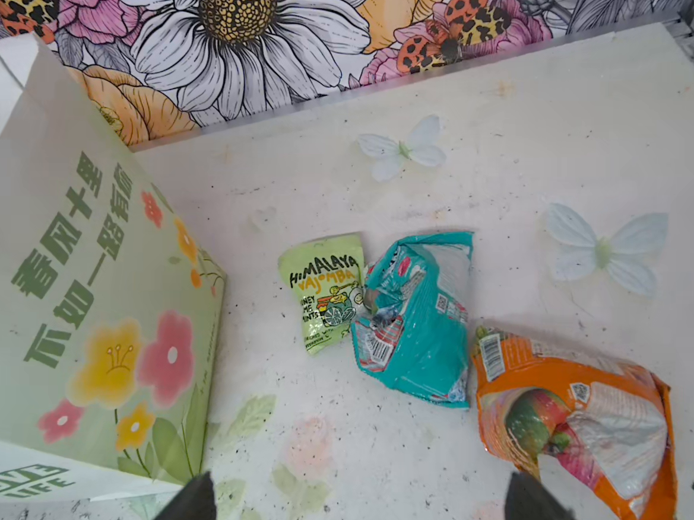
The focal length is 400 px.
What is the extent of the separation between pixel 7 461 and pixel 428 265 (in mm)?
297

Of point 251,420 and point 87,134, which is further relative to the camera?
point 251,420

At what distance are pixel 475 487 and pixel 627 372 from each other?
135 mm

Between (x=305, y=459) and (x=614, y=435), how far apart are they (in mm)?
233

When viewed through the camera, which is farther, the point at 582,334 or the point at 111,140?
the point at 582,334

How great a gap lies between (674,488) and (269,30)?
1.925 ft

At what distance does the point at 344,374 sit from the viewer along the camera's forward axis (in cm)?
36.8

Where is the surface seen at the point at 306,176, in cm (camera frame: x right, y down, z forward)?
(-5.1, -9.8, 50.8)

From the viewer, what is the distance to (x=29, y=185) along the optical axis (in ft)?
0.69

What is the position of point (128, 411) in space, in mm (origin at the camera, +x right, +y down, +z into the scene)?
(-148, 97, 275)

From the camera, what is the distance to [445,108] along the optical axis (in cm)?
50.5

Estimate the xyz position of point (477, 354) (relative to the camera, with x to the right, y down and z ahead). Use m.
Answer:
(0.107, 0.072, 0.319)

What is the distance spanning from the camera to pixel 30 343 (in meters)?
0.22

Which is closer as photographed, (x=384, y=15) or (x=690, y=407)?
(x=690, y=407)

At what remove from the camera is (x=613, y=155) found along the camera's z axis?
1.344 ft

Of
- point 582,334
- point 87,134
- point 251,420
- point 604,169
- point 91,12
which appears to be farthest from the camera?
point 91,12

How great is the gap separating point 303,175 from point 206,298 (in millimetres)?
205

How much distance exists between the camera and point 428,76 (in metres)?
0.56

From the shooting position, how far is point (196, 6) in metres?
0.50

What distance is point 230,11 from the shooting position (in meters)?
0.51

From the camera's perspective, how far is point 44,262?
8.64 inches

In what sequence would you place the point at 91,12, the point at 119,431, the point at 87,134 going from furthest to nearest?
the point at 91,12 > the point at 119,431 > the point at 87,134

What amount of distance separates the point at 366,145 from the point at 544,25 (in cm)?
29.1
